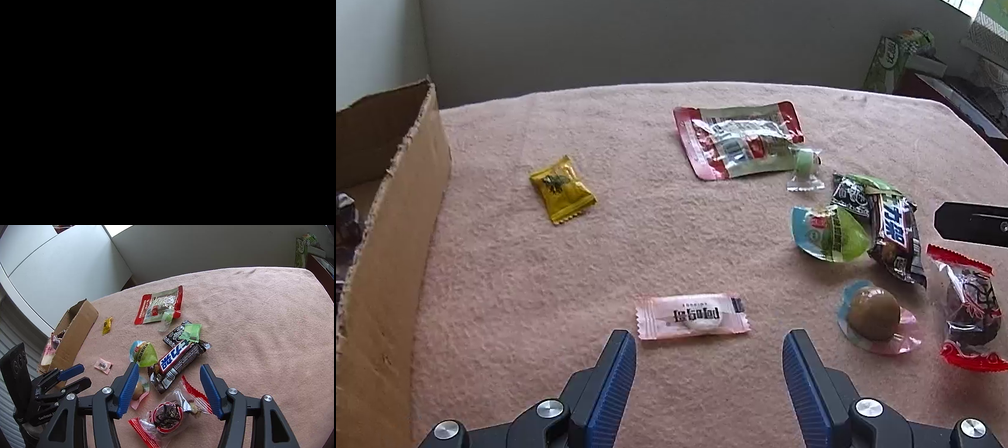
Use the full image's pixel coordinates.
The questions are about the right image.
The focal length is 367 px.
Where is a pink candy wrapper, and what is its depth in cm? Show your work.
Pixel: (692, 316)
Edges: (635, 321), (744, 311)
Apparent span = √((744 − 635)² + (321 − 311)²) = 109 px
True span ≈ 5.0 cm
Distance = focal length × true span / apparent span = 367 × 5.0 / 109 = 16.8 cm
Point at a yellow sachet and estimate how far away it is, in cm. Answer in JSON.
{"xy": [561, 188], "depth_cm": 20.0}
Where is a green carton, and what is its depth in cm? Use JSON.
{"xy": [897, 54], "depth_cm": 79.0}
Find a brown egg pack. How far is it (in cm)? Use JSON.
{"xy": [873, 316], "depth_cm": 16.4}
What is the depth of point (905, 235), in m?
0.203
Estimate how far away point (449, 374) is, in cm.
11.9
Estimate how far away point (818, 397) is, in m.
0.080
